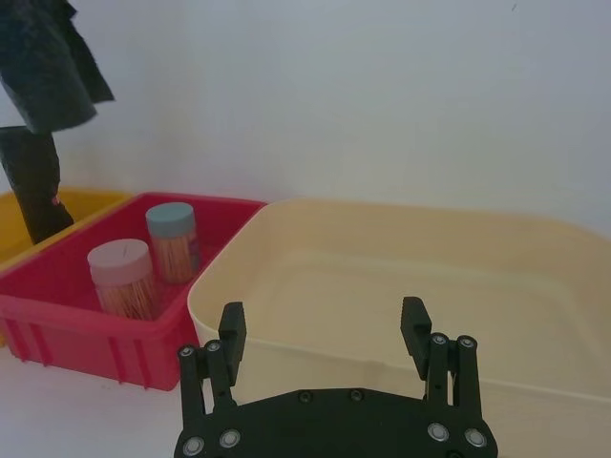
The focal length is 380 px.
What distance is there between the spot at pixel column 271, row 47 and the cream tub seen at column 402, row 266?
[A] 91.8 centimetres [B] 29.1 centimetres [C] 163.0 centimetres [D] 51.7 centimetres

[B]

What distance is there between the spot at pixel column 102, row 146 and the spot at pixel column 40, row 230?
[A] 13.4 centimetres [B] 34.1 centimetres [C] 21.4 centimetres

[A]

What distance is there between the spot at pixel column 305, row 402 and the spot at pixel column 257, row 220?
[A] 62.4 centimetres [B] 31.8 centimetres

[B]

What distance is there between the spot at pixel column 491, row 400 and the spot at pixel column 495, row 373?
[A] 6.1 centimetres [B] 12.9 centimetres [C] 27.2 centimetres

[B]

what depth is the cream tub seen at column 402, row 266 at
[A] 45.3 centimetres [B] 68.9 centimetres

[A]

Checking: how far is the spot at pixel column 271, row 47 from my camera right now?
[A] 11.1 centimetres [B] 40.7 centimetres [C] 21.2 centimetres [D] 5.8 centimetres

[B]

